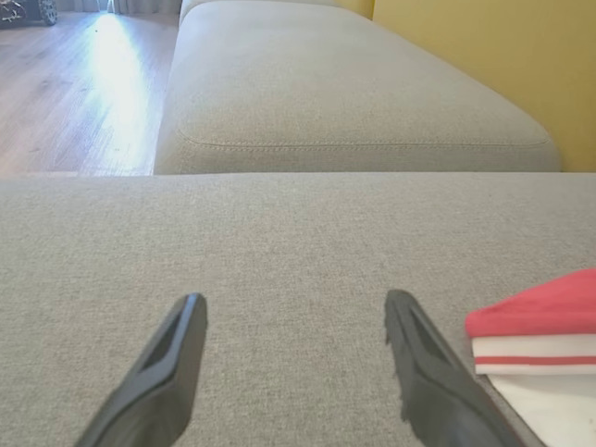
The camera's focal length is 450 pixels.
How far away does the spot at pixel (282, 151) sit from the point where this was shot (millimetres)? Approximately 569 millimetres.
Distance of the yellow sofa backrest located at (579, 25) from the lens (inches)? Approximately 26.8 inches.
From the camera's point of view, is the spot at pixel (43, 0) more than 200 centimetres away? Yes.
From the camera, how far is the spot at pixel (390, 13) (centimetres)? Approximately 138.8 centimetres.
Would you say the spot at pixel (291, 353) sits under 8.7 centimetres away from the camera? No.
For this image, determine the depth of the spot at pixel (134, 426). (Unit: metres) Approximately 0.068 metres.
